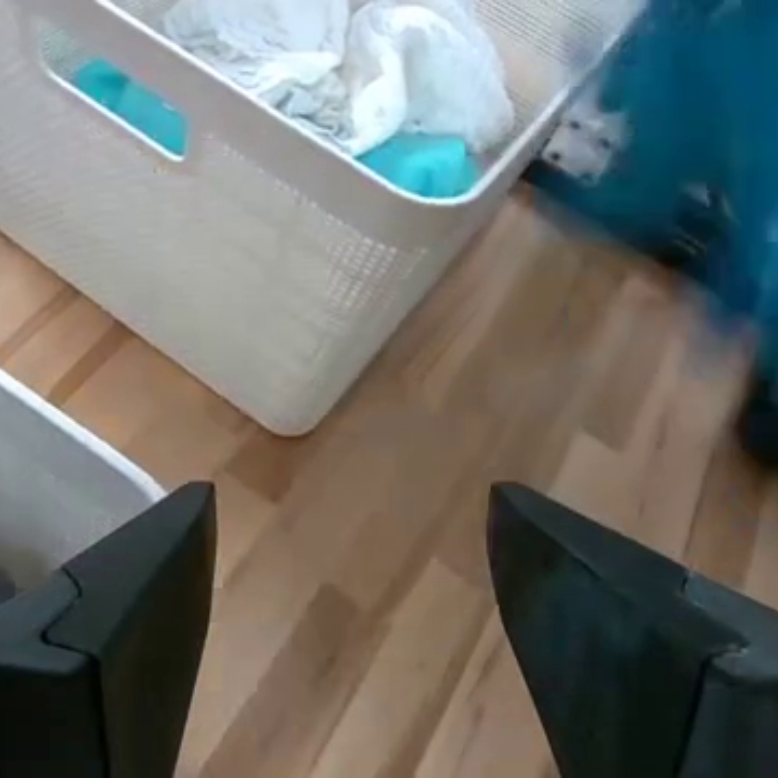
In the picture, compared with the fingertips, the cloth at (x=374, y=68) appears higher.
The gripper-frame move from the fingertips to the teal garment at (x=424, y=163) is 3 in right, 2 in up and 13 in forward.
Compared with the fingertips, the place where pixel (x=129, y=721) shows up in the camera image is lower.
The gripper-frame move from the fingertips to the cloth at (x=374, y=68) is 1 in right, 4 in up and 14 in forward.
